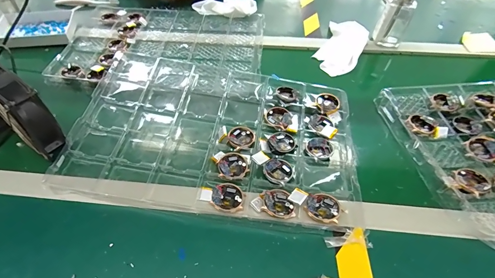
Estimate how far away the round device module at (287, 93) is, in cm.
52.6
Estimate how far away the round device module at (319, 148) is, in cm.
45.3
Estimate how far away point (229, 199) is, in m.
0.39
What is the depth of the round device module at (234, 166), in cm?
42.5
